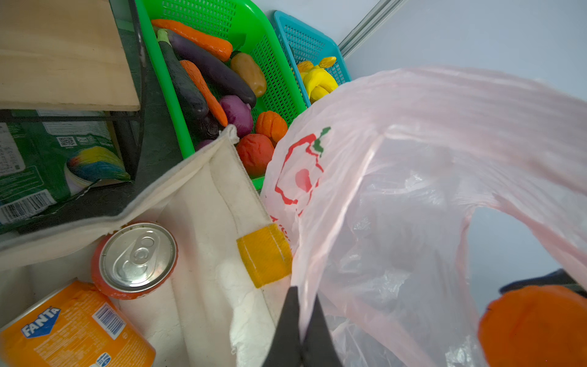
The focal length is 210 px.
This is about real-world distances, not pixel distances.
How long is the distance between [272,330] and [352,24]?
29.16 inches

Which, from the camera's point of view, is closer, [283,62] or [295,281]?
[295,281]

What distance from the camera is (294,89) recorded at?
43.6cm

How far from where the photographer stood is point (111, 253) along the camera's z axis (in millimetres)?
171

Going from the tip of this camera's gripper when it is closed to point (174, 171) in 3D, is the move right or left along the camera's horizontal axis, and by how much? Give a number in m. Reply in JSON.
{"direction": "left", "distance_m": 0.064}

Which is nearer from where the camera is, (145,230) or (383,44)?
(145,230)

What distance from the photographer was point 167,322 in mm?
261

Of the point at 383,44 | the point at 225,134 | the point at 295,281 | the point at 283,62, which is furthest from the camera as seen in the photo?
the point at 383,44

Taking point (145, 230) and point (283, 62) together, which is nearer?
point (145, 230)

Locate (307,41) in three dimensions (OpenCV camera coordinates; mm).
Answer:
(30, -363, 573)

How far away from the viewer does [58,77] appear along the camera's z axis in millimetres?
141

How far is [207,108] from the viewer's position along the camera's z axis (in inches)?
11.98

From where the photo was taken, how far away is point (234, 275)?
0.530 ft

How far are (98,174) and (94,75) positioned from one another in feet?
0.351

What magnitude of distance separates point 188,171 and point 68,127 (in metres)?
0.202

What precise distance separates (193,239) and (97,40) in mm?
169

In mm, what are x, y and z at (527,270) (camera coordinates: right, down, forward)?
(565, 205, 501)

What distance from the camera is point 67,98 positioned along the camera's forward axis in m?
0.141

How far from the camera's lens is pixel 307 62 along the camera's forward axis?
576 millimetres

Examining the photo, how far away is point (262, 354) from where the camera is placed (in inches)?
6.51

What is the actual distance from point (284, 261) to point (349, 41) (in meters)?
0.721

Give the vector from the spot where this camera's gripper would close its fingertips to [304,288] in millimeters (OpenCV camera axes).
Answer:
(4, -13, -17)

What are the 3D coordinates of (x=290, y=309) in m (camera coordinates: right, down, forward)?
(-0.002, 0.046, 0.078)

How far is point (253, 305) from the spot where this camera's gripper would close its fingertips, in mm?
89

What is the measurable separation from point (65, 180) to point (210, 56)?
28.9 cm

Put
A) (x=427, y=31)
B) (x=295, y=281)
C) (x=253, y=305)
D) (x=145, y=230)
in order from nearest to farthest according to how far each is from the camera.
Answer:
(x=295, y=281) → (x=253, y=305) → (x=145, y=230) → (x=427, y=31)

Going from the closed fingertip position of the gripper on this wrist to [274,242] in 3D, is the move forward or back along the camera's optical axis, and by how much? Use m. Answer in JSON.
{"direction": "forward", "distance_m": 0.055}
